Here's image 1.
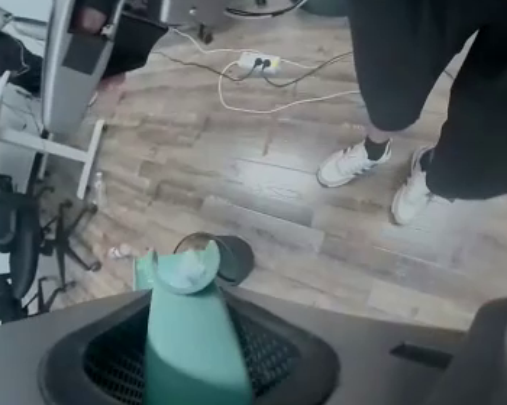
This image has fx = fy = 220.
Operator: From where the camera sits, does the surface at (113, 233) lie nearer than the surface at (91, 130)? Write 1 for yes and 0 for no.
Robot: 1
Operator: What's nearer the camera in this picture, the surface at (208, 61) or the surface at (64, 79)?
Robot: the surface at (64, 79)
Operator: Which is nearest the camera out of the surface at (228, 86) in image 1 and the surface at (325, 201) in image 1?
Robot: the surface at (325, 201) in image 1
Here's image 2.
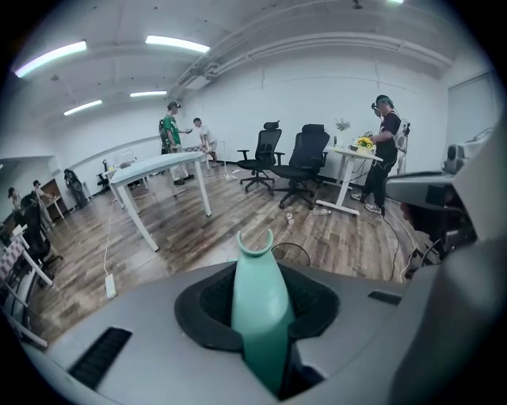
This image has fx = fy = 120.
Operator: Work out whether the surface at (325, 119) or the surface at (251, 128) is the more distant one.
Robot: the surface at (251, 128)
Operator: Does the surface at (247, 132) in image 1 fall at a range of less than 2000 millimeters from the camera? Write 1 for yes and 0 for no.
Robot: 1
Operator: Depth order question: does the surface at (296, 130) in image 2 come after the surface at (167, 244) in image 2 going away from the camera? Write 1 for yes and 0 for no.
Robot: 1
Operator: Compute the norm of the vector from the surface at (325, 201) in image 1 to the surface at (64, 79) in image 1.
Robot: about 835 millimeters
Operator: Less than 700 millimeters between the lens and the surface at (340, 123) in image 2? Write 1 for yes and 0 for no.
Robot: 0
